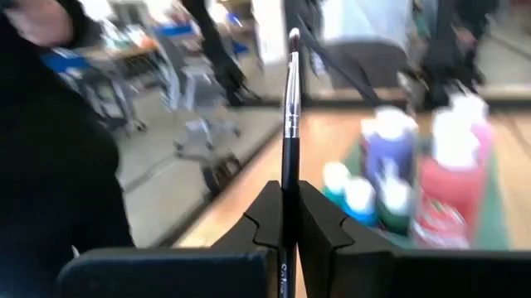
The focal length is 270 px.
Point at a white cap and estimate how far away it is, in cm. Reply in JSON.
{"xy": [336, 170], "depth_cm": 31.6}
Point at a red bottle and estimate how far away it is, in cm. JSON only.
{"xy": [450, 173], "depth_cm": 21.8}
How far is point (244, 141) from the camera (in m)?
2.689
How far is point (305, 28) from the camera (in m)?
0.731
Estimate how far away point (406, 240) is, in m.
0.269
